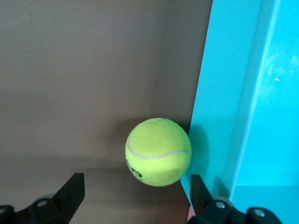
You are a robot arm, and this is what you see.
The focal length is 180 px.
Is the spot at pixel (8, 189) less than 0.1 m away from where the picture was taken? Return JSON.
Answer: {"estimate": false}
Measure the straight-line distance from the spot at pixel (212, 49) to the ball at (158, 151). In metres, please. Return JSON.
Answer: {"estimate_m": 0.117}
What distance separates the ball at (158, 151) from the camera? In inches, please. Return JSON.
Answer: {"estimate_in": 6.2}
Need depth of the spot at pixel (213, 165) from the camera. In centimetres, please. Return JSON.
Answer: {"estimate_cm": 16.0}
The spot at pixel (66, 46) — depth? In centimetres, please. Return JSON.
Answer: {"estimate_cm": 17.8}
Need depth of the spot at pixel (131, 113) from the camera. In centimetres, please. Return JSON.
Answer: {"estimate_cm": 20.4}
